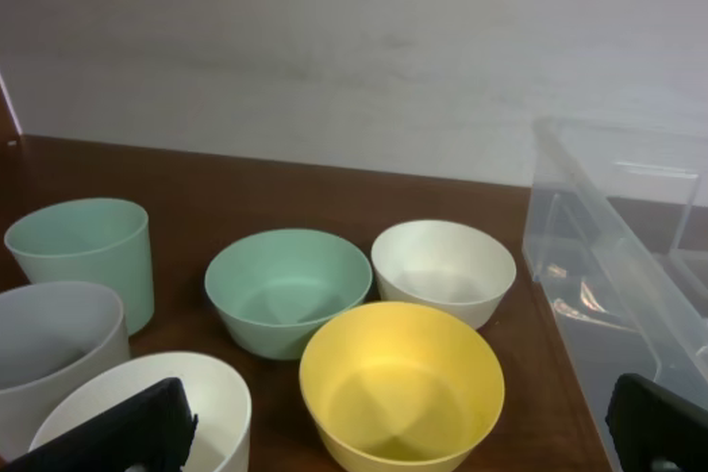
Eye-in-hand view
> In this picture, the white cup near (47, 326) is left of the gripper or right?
left
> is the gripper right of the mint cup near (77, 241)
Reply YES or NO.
YES
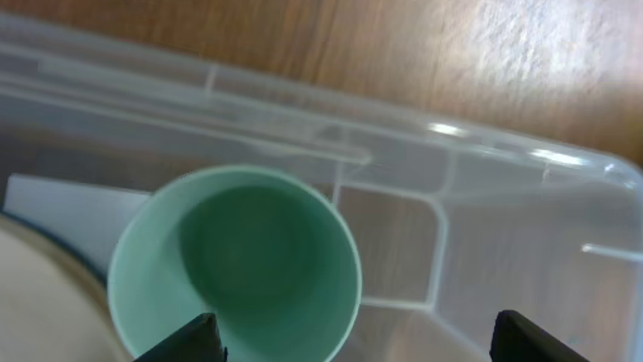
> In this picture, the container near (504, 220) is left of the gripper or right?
right
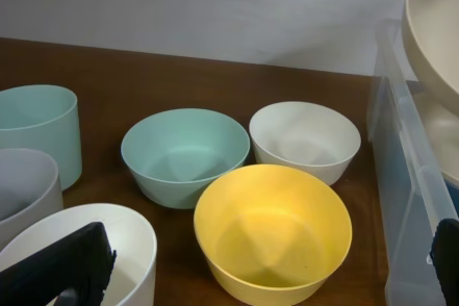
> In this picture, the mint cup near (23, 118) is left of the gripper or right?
left
